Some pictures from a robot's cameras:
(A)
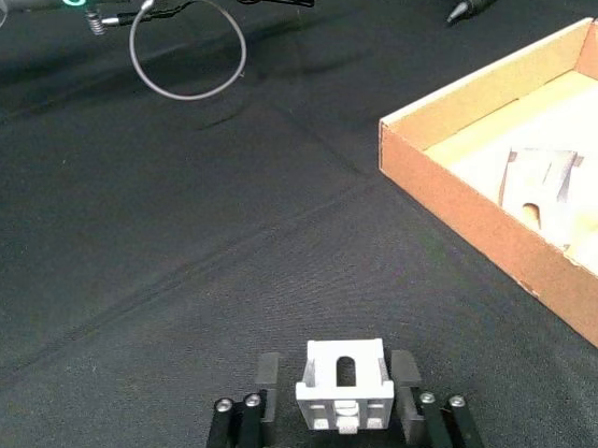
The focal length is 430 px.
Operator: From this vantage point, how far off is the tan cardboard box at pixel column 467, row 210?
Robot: around 0.224 m
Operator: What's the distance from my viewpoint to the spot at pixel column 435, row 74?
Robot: around 0.355 m
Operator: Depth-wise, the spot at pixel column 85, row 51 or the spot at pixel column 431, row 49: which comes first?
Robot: the spot at pixel column 431, row 49
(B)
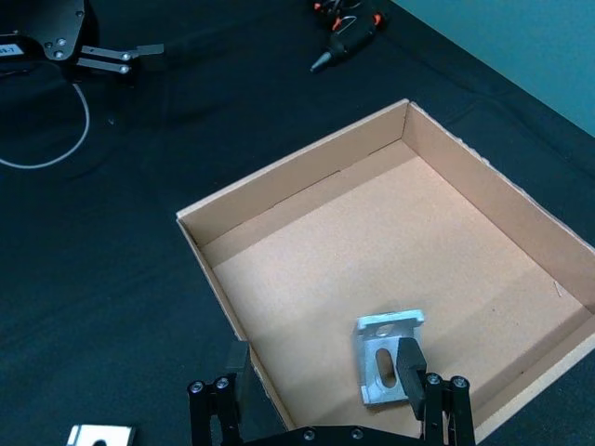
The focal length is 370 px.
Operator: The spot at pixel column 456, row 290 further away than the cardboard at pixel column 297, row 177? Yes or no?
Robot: no
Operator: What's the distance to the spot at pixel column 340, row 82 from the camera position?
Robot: around 0.370 m
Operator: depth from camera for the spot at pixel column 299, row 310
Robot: around 0.244 m
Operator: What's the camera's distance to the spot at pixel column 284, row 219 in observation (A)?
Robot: around 0.264 m
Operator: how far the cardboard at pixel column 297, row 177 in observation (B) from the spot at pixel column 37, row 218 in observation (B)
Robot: around 0.220 m
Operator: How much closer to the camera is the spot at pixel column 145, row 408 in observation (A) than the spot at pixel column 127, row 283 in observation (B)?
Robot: 0.067 m
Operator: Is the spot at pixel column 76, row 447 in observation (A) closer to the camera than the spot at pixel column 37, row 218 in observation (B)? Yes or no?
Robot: yes
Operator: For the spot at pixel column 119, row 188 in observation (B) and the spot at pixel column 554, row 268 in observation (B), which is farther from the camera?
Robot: the spot at pixel column 119, row 188 in observation (B)
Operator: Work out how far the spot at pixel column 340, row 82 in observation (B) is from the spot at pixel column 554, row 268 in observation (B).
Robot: around 0.251 m
